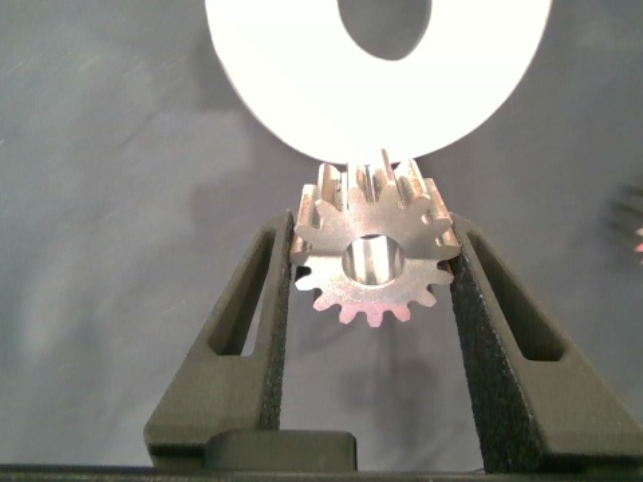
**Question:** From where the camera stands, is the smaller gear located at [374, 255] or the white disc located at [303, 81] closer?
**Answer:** That would be the smaller gear.

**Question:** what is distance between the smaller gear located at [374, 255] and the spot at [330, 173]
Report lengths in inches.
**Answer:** ~1.0 in

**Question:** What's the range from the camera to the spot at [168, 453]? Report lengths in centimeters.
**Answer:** Looks like 6.6 cm.

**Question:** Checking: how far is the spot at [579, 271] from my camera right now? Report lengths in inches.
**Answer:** Approximately 10.1 in.

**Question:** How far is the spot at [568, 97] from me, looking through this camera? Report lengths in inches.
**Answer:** Approximately 8.4 in.

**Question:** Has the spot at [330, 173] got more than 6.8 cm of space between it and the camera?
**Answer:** Yes.

